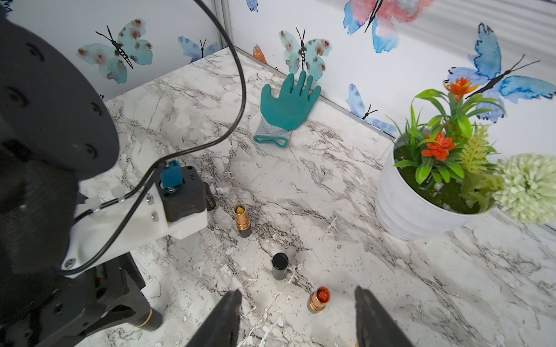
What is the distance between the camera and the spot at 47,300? ~5.1 inches
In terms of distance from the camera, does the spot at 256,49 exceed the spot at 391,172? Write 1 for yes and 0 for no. 1
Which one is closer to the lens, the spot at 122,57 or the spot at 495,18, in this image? the spot at 495,18
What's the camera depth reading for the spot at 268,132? ~17.3 inches
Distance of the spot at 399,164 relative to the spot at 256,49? ~21.0 inches
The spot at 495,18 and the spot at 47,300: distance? ~20.7 inches
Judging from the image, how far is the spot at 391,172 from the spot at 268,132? ~9.7 inches
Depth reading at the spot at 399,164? ~10.1 inches
